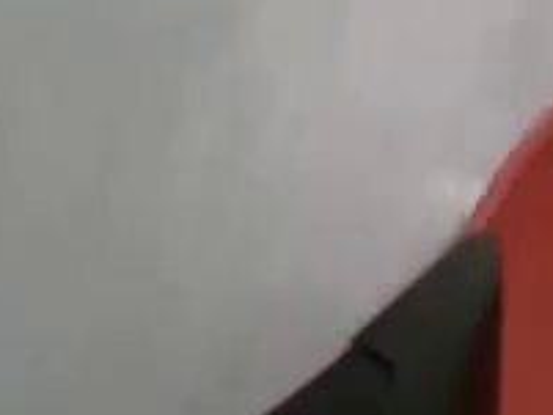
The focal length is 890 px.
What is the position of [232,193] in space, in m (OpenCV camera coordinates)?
(-0.011, -0.004, 0.253)

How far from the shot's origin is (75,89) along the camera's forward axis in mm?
263

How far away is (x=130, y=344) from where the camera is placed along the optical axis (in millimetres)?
242

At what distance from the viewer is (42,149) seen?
0.258m

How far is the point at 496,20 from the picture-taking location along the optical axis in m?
0.265

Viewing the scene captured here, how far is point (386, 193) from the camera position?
25.1 cm

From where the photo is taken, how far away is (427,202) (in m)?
0.250

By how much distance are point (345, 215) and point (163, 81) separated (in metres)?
0.065

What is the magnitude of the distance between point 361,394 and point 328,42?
0.681 feet

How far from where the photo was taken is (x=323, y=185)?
9.93 inches

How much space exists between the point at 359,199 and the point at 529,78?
2.54 inches

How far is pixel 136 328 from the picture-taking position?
24.3 centimetres

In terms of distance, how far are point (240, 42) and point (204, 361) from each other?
0.091 meters

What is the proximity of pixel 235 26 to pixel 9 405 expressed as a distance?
0.381 feet

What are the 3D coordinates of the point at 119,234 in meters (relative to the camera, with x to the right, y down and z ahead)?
(-0.039, 0.007, 0.250)

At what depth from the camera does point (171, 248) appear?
9.80 inches

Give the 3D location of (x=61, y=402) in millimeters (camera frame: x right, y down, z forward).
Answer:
(-50, 47, 239)

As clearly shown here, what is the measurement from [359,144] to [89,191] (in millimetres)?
73
